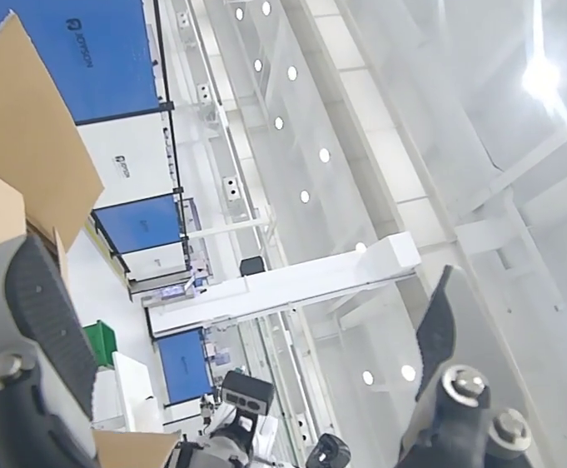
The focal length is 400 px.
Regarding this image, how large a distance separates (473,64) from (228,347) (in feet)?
17.991

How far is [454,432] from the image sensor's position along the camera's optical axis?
7.2 cm

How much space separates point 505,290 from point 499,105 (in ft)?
6.762

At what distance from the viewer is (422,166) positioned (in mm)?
5313

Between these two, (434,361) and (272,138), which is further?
(272,138)

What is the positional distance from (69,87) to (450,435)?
10.716 ft

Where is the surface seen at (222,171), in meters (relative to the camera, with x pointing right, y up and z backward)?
(-1.058, 1.109, -6.991)

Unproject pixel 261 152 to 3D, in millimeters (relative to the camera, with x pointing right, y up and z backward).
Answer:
(-388, 1481, -7321)

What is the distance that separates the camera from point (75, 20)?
2300mm

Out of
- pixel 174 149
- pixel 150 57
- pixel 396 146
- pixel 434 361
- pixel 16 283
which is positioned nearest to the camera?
pixel 16 283

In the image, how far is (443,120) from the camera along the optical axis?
501.6 cm

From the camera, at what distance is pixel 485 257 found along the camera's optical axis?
191.57 inches

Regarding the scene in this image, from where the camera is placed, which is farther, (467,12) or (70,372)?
(467,12)

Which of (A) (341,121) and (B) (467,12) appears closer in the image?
(B) (467,12)

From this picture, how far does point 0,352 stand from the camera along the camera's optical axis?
72 mm

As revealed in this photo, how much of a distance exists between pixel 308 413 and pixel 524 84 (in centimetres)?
541.1

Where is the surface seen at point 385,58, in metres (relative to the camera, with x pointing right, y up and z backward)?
(1.355, 2.354, -5.547)

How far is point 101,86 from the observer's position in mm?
2799

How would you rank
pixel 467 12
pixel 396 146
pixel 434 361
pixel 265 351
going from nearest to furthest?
pixel 434 361
pixel 467 12
pixel 396 146
pixel 265 351

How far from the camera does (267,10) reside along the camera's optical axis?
7.003 metres

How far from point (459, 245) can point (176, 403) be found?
461.2cm

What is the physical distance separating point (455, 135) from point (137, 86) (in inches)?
145.29

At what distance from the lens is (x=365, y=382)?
644.3cm
